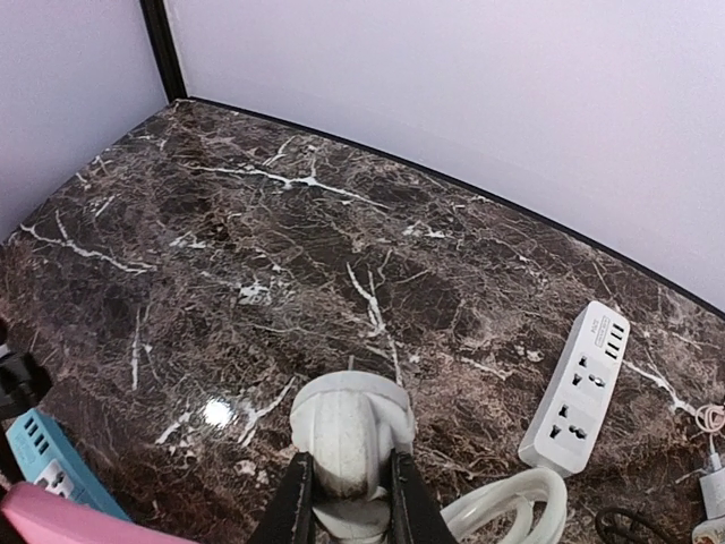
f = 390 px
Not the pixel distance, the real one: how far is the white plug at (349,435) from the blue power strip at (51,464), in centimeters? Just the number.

29.8

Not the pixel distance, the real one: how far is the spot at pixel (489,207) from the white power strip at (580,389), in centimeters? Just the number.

23.2

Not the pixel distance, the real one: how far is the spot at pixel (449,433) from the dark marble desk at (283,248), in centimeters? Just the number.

23.4

